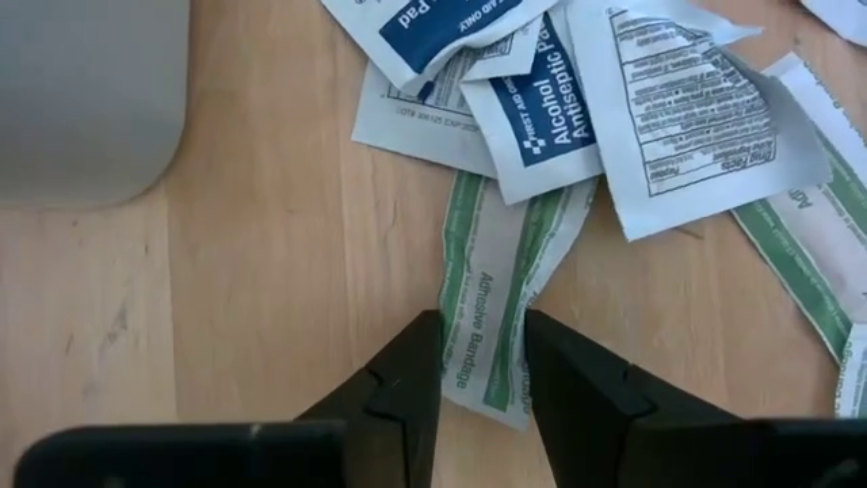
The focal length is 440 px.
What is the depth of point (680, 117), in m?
0.08
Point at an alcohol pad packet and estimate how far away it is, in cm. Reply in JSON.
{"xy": [556, 111], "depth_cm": 8.5}
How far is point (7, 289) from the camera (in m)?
0.10
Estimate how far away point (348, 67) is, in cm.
9.1
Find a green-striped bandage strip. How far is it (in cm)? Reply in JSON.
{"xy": [491, 305], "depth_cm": 9.4}
